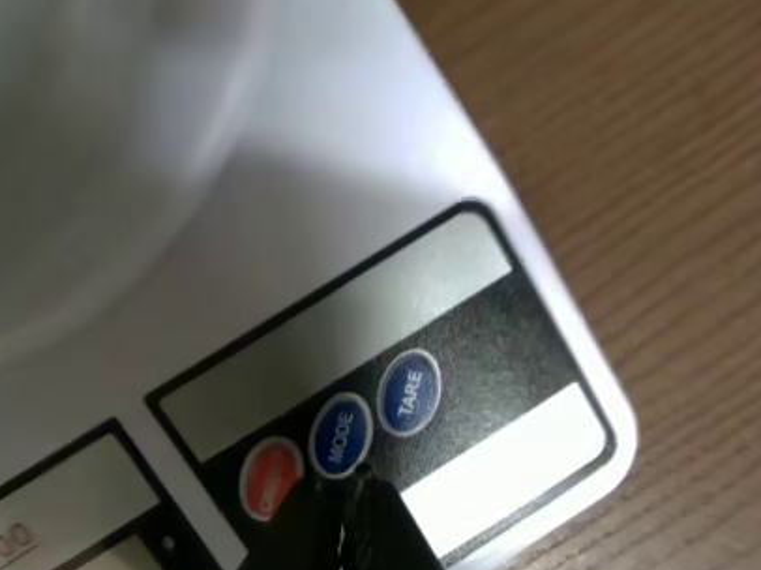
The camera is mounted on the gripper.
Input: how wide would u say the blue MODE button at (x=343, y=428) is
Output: 0.4 inches
